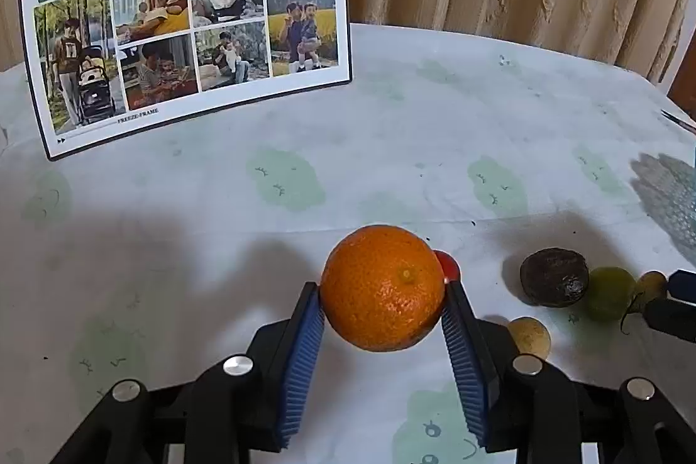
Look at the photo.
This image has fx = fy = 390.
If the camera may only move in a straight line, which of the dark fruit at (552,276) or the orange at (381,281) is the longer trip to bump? The dark fruit
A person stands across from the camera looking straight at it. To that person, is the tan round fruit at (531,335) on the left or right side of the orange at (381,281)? Left
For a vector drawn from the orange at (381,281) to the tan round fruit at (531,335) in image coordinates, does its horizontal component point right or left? Right
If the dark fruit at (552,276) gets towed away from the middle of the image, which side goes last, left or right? Left
